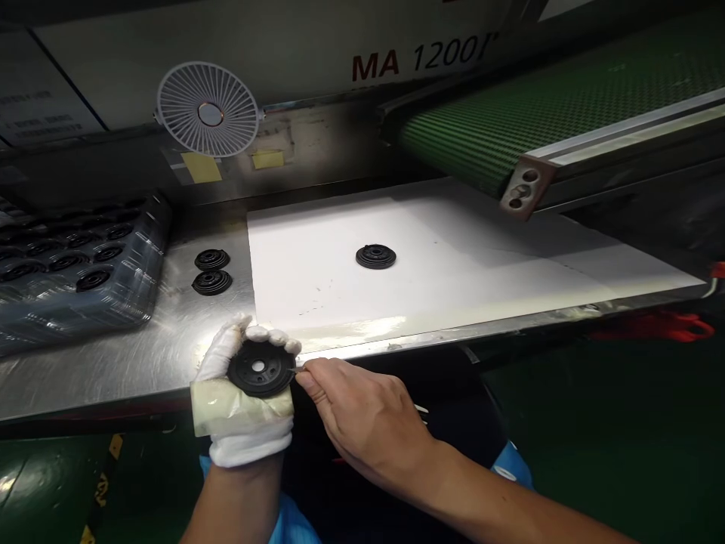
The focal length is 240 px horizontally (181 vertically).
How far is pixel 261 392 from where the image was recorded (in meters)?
0.191

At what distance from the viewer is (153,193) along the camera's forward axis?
0.444 m

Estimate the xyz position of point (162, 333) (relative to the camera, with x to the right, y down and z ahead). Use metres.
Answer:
(-0.276, 0.117, 0.274)

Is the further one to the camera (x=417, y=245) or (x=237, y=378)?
(x=417, y=245)

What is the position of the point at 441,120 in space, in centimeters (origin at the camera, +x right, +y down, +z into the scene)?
(10.1, -27.0, 35.8)

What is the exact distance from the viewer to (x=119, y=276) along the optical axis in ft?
0.852

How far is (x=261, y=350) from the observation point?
0.215 metres

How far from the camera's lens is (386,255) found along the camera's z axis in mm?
408

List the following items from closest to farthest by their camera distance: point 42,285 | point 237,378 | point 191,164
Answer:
point 237,378
point 42,285
point 191,164

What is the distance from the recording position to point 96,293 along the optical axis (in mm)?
232

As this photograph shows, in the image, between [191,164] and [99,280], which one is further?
[191,164]

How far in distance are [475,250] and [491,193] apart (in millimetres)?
156

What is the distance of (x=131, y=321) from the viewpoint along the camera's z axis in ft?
0.875

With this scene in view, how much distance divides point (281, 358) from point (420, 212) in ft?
1.492

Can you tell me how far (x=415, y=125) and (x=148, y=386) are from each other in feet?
1.942

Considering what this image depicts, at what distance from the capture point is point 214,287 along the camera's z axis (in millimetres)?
332

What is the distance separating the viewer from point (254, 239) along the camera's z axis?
1.453 ft

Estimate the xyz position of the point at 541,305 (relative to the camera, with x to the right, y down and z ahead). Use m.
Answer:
(0.216, 0.055, 0.375)

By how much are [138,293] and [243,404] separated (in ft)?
0.906

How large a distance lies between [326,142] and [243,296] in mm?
742

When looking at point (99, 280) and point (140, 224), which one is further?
point (140, 224)

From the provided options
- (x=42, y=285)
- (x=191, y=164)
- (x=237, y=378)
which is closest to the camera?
(x=237, y=378)

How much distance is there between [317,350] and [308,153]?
0.864 meters
